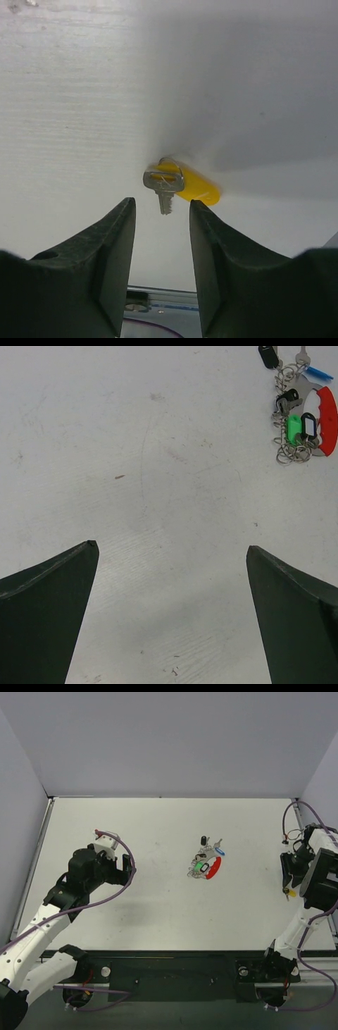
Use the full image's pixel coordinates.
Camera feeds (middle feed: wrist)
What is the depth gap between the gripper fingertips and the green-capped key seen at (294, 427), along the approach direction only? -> 271 millimetres.
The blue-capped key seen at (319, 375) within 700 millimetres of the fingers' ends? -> Yep.
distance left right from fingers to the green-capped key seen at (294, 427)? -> Right: 165 millimetres.
